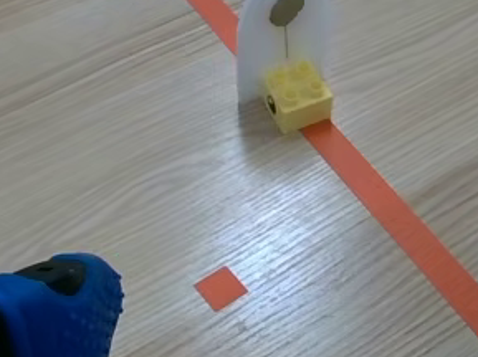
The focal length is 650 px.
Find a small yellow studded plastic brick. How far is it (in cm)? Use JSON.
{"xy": [300, 98], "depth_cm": 37.4}
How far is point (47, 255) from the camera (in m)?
0.346
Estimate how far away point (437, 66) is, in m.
0.411
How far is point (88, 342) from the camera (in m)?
0.104
